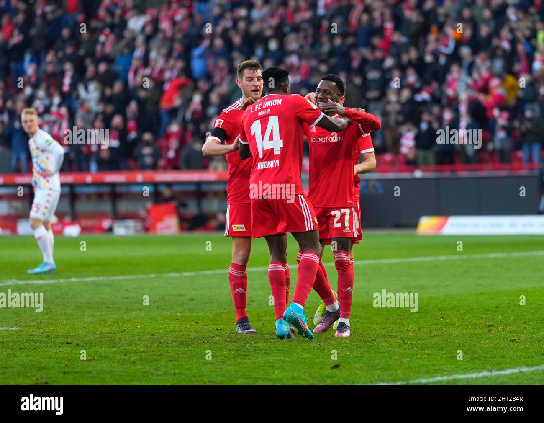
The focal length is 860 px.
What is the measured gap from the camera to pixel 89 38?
29.6 m

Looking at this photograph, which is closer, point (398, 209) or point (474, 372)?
point (474, 372)

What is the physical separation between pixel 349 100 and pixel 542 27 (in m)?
5.24

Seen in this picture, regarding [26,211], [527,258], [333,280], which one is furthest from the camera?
[26,211]

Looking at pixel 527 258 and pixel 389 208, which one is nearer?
pixel 527 258

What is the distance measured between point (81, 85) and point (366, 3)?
9235 mm

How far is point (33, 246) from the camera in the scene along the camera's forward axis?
1916 cm

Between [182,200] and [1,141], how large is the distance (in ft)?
21.6

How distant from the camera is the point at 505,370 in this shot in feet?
17.7

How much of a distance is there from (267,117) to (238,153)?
421 millimetres

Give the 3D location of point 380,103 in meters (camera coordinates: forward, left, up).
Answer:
(22.59, -2.83, 2.83)

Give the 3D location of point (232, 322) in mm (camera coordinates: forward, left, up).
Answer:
(7848, 356, -1011)

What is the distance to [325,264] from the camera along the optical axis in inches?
552

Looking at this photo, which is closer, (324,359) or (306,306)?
(324,359)

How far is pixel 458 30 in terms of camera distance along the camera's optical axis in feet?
68.7

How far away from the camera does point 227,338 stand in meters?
6.86

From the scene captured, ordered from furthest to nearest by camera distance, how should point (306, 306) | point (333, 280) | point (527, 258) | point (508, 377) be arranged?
point (527, 258)
point (333, 280)
point (306, 306)
point (508, 377)

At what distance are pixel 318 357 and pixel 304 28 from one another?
69.1 ft

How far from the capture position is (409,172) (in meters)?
22.2

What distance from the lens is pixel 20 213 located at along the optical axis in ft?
84.1

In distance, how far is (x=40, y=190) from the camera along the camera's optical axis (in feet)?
42.8

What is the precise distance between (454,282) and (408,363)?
5.60m

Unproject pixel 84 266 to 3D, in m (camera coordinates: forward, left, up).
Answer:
(14.05, 3.05, -0.90)
